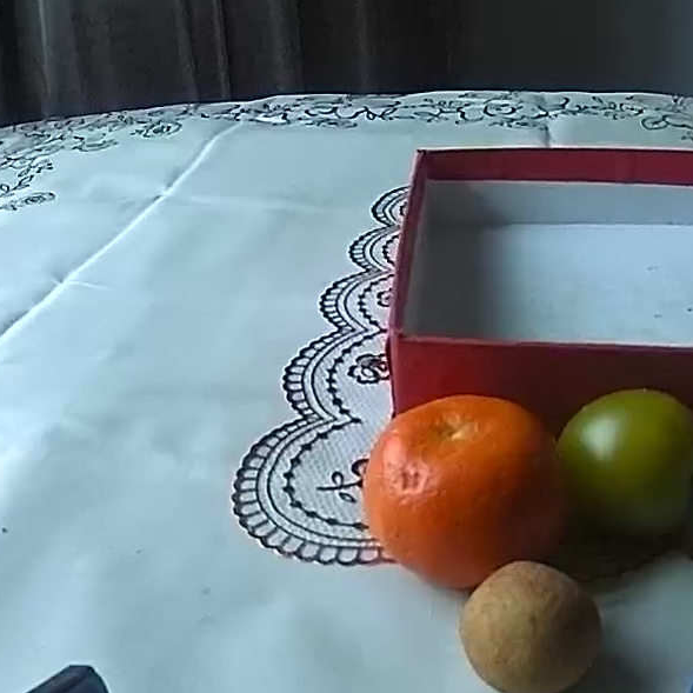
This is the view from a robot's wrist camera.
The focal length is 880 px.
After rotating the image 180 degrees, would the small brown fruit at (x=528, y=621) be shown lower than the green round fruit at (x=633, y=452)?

no

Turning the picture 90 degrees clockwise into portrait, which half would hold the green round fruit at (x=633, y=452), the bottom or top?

bottom

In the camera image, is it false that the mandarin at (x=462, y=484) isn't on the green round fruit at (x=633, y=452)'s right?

no

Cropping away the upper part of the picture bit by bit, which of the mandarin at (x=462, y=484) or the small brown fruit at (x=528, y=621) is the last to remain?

the small brown fruit

